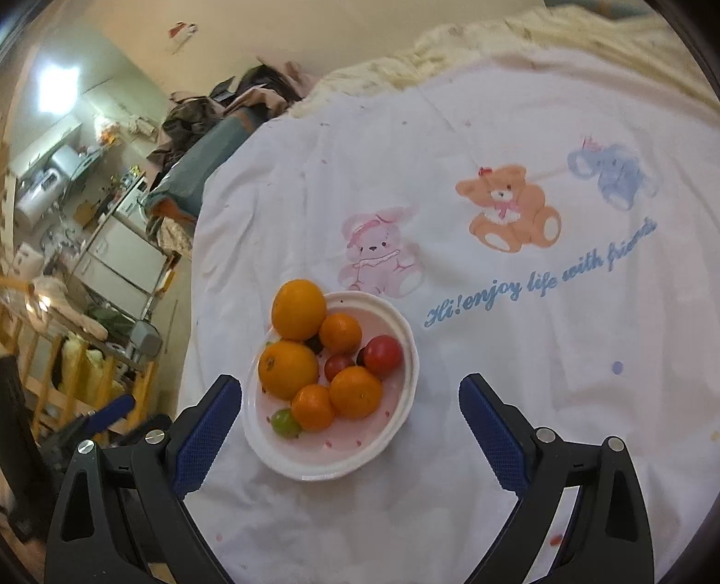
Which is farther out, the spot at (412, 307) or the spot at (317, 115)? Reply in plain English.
Of the pair the spot at (412, 307) and the spot at (317, 115), the one farther out is the spot at (317, 115).
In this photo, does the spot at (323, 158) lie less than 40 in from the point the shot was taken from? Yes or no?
Yes
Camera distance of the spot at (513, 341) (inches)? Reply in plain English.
Relative to the camera, the spot at (513, 341) sits at a depth of 7.9 in.
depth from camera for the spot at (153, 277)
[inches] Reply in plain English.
The spot at (153, 277) is at a depth of 83.3 in.
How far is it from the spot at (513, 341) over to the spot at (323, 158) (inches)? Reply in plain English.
Straight-line distance, the spot at (513, 341) to the spot at (323, 158): 16.6 in.
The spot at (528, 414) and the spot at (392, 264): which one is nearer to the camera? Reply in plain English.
Of the spot at (528, 414) and the spot at (392, 264), nearest the camera position is the spot at (528, 414).
